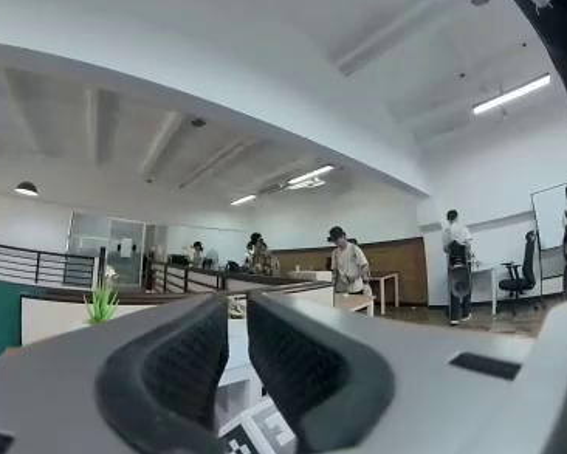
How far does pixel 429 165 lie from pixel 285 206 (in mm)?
4062

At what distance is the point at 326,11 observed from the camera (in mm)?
1929

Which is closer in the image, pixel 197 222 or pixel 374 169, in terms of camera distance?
pixel 374 169

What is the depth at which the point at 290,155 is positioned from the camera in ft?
16.924

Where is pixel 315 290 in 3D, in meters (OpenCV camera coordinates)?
(0.218, 0.431, 1.622)

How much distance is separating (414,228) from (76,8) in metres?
5.958

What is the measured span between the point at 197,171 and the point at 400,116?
4.795 m

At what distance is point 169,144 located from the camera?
444.7cm

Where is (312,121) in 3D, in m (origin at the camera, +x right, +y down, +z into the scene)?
(0.287, -0.942, 2.001)

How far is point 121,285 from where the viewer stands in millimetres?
5519

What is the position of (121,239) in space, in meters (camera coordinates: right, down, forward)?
(-4.409, 0.504, 5.538)

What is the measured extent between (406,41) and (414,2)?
0.557 m

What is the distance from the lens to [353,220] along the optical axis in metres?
5.839

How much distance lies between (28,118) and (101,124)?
1.644 m

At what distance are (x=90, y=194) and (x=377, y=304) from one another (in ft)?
24.263

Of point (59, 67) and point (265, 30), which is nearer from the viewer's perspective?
point (59, 67)

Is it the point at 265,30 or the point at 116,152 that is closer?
the point at 265,30

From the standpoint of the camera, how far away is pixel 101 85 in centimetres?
95.0

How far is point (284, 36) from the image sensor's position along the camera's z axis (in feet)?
6.364

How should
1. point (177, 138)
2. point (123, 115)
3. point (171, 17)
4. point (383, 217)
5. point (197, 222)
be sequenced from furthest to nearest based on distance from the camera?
point (197, 222), point (383, 217), point (177, 138), point (123, 115), point (171, 17)

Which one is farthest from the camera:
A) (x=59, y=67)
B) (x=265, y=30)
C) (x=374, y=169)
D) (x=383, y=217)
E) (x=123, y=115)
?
(x=383, y=217)

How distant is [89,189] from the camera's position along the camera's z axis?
471.4 cm

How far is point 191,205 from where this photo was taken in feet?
21.773
